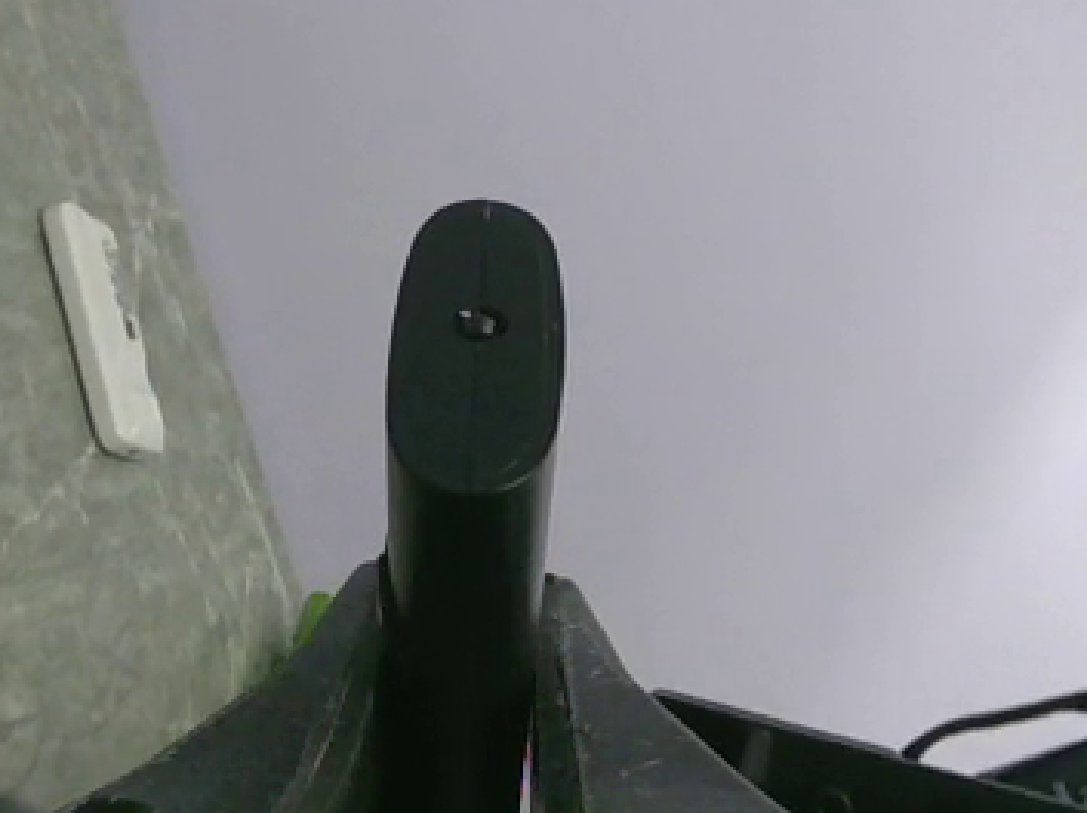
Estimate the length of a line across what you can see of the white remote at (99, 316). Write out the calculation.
Actual size ≈ 13.4 cm
Opposite edges: (72, 204), (135, 458)
Size in the image = √((135 − 72)² + (458 − 204)²) = 262 px
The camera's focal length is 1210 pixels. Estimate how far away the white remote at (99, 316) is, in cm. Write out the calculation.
Distance from the camera = focal length × actual size ÷ size in the image = 1210 × 13.4 ÷ 262 = 61.9 cm
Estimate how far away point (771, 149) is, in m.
0.82
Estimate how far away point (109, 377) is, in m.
0.59
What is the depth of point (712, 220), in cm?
82.0
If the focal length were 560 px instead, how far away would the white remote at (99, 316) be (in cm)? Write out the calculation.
Distance from the camera = focal length × actual size ÷ size in the image = 560 × 13.4 ÷ 262 = 28.6 cm
